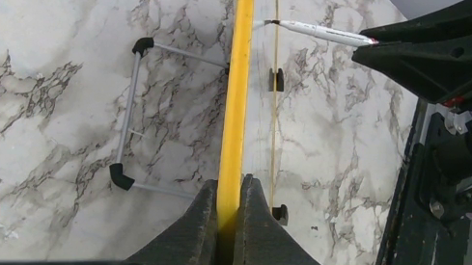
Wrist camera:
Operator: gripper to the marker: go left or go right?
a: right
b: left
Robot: a
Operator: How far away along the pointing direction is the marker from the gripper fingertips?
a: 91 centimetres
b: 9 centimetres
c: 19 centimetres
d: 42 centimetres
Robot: c
